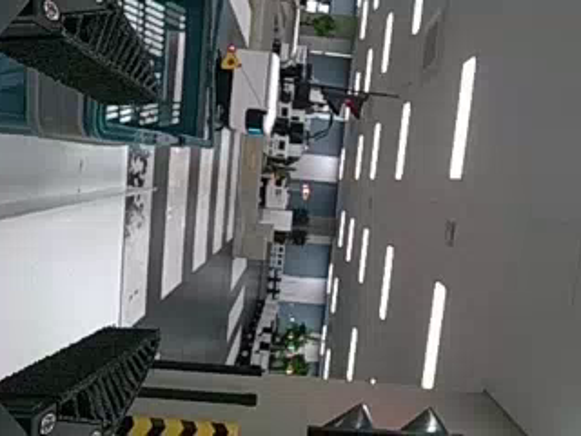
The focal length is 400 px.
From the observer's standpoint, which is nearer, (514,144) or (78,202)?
(78,202)

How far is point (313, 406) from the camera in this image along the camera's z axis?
2721 millimetres

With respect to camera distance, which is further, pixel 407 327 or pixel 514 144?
pixel 407 327

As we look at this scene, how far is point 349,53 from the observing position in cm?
1311.2

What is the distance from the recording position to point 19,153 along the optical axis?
406 millimetres

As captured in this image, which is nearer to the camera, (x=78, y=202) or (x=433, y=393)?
(x=78, y=202)

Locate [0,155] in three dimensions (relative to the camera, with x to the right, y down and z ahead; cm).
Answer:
(-27.5, -6.0, 38.3)

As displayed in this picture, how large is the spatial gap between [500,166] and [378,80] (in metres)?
6.339

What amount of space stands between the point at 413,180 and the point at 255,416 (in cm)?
422.6

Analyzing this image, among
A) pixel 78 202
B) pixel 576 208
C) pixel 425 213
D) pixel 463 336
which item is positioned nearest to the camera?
pixel 78 202

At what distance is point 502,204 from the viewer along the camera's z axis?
3155mm

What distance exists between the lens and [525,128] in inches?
114.46

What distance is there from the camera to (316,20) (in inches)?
514.79

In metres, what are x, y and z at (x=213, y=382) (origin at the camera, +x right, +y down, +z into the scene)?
(-0.580, 1.244, 3.000)

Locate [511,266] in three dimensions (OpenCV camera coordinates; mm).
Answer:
(1684, 368, 2926)

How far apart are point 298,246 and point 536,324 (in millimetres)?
11386

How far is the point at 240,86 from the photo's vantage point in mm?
3620

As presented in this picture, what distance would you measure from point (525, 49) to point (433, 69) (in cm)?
234.5

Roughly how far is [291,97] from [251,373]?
7393 millimetres

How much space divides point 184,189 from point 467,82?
309.8cm

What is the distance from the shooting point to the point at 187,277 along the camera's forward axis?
3.980 m

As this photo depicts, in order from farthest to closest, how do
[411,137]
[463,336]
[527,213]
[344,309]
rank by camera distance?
1. [344,309]
2. [411,137]
3. [463,336]
4. [527,213]

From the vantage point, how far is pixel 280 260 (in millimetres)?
14067
